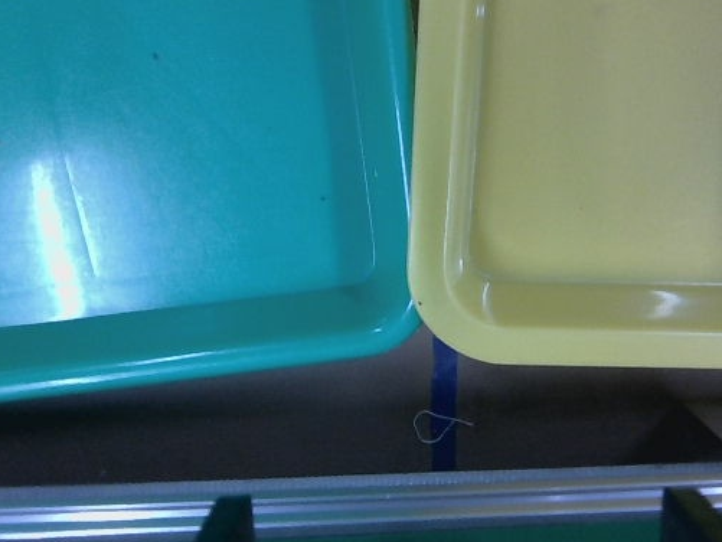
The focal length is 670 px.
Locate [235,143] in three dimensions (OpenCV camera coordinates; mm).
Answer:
(-45, -46, 243)

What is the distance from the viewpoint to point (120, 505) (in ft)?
0.726

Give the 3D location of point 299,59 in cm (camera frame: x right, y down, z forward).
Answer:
(-2.1, -7.4, 23.5)

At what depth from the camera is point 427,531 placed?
20.8cm

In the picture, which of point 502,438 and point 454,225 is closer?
point 454,225

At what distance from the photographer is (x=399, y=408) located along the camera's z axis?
27.4 centimetres

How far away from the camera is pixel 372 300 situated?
24.6 cm

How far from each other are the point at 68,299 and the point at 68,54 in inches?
3.49

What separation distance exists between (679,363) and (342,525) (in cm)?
13.1

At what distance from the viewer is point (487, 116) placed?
0.239 meters

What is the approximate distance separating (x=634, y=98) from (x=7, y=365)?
246 millimetres

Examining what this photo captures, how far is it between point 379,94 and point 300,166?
1.63 inches

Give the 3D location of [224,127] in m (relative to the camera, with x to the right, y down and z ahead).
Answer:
(-0.048, -0.051, 0.241)

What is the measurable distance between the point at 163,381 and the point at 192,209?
63mm

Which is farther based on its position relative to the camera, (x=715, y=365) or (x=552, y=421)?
(x=552, y=421)

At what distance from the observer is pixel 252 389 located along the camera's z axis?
272mm

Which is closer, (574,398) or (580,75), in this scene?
(580,75)

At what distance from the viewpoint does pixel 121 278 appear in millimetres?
257

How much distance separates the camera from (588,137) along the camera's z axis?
241 millimetres

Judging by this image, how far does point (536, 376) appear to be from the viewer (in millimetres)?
270

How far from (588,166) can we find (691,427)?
0.112 metres
